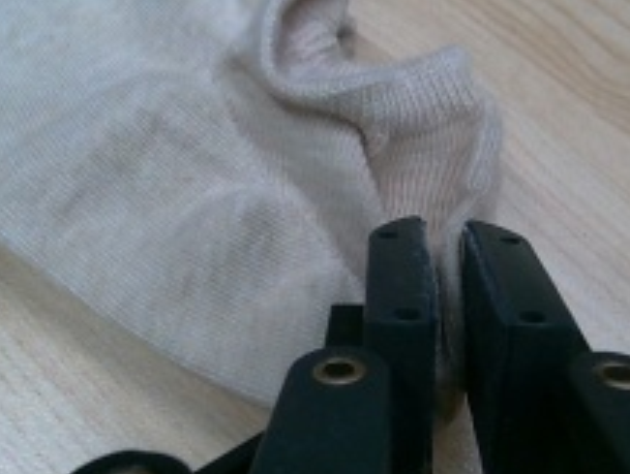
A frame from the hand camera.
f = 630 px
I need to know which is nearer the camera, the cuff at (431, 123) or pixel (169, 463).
pixel (169, 463)
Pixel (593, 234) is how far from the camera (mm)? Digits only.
124
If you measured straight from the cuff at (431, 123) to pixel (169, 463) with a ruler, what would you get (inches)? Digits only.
3.0
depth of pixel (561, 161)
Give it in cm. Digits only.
13.3
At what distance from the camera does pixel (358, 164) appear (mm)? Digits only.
111
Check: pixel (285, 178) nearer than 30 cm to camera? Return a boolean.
True
